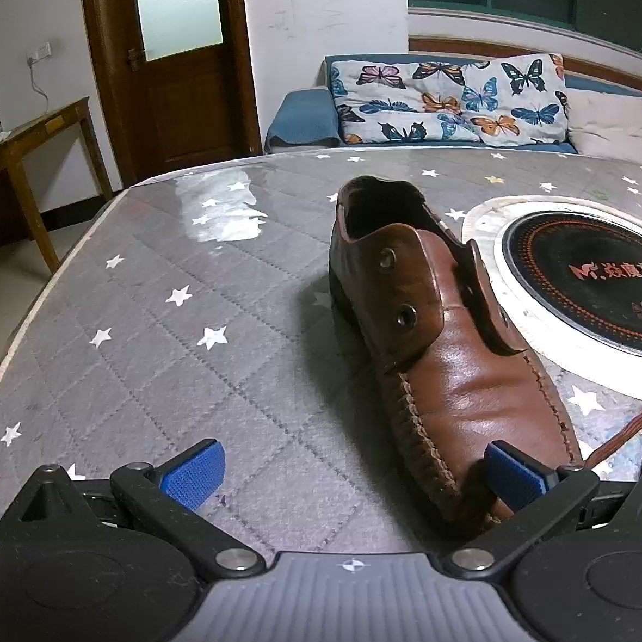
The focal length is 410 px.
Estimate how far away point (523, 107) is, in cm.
156.2
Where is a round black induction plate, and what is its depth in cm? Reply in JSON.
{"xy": [609, 283], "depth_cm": 32.0}
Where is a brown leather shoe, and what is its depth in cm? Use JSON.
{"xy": [454, 359], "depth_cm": 17.8}
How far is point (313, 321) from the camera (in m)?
0.289
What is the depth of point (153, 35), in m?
1.584
